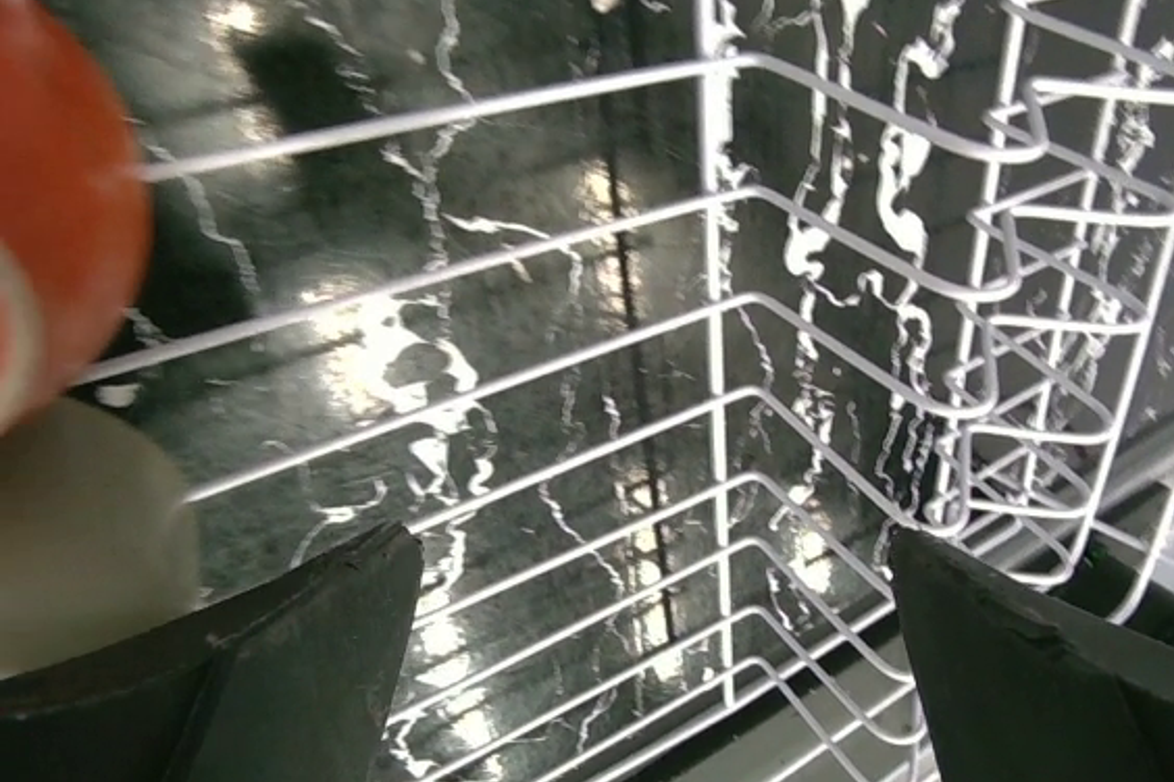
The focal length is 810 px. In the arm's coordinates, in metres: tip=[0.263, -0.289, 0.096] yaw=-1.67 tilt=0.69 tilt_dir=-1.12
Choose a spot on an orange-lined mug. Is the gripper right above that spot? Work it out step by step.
Orange-lined mug: at (75, 227)
Going straight down, the gripper lands at: (472, 370)
Offset right in the image ≈ -0.071 m
Offset up in the image ≈ 0.065 m
Image right, in the arm's axes = (cos(yaw), sin(yaw)) = (cos(-1.67), sin(-1.67)) = (-0.099, -0.995)
Image up, in the arm's axes = (-sin(yaw), cos(yaw)) = (0.995, -0.099)
Move = offset right · image right + offset up · image up = -0.071 · (-0.099, -0.995) + 0.065 · (0.995, -0.099) = (0.072, 0.064) m
New position = tip + move = (0.263, -0.289) + (0.072, 0.064) = (0.335, -0.225) m
Length of the move = √(0.072² + 0.064²) = 0.096 m
Lined up (within 0.02 m)? 0.096 ≥ 0.02, so no
